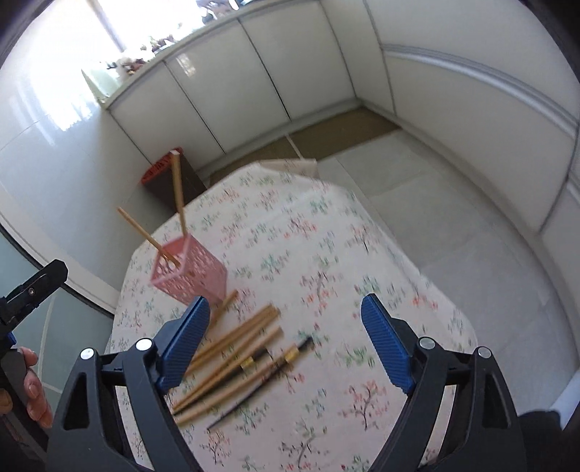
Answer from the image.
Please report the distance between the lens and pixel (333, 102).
It's about 103.4 cm away.
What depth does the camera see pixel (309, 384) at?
The depth is 21.0 cm.
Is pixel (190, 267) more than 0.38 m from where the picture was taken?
no
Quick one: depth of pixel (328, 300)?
I'd say 26.6 cm.
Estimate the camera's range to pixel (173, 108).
I'd estimate 86.9 cm.
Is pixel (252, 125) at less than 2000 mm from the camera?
yes
